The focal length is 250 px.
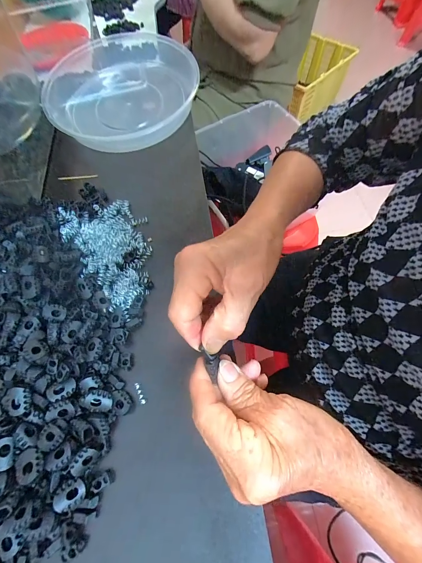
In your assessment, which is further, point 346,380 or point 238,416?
point 346,380

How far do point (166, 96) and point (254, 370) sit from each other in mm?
451

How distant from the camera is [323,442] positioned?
0.146 m

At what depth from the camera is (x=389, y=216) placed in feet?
0.672

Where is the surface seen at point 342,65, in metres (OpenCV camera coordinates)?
(0.727, -1.195, 1.356)

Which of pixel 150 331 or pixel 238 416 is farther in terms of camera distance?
pixel 150 331

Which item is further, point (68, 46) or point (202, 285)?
point (68, 46)

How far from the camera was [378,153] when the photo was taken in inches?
9.15

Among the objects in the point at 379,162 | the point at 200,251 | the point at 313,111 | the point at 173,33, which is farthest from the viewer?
the point at 313,111

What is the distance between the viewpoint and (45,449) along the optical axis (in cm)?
18.9

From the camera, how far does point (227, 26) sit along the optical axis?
519 mm

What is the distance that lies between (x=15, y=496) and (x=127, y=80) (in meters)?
0.558

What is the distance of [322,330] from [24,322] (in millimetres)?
305

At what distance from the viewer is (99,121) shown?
39.6 cm

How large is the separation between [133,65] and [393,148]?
44.6cm

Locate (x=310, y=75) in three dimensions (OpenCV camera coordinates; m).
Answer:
(0.664, -1.371, 1.630)

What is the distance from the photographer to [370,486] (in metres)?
0.150

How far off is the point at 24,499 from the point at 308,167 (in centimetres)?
37.0

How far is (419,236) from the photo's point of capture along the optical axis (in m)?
0.184

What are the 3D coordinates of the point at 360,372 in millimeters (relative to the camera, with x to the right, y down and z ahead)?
(149, 91, 245)

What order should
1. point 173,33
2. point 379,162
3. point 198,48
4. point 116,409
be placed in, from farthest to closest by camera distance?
point 173,33, point 198,48, point 379,162, point 116,409

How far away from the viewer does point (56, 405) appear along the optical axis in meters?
0.198

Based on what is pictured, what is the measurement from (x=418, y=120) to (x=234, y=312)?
0.676 feet
